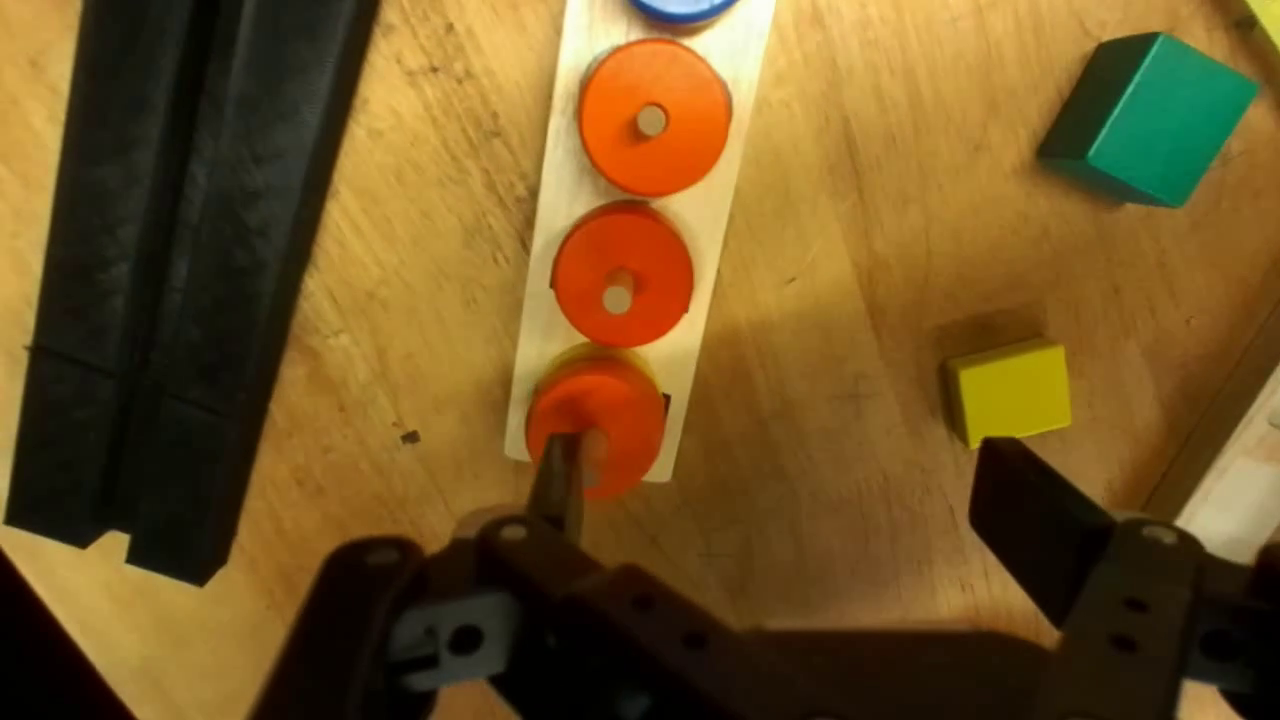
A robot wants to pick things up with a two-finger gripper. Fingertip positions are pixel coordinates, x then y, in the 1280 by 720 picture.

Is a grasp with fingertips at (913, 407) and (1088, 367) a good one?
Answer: Yes

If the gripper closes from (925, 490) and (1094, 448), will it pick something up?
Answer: No

